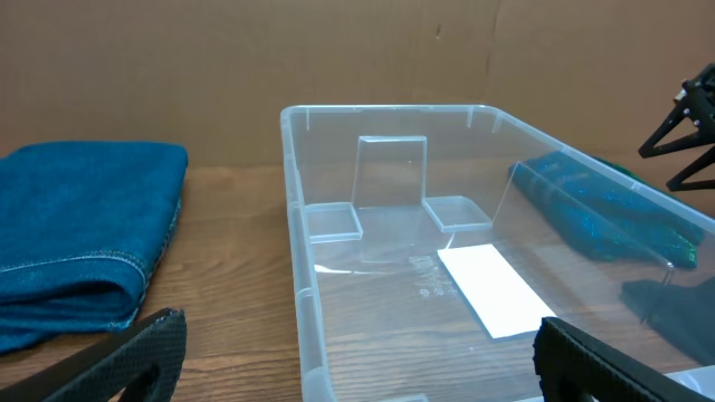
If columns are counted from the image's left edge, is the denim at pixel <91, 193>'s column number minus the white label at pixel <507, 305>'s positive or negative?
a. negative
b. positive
a
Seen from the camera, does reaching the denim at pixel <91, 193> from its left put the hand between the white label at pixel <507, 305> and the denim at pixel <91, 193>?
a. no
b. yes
a
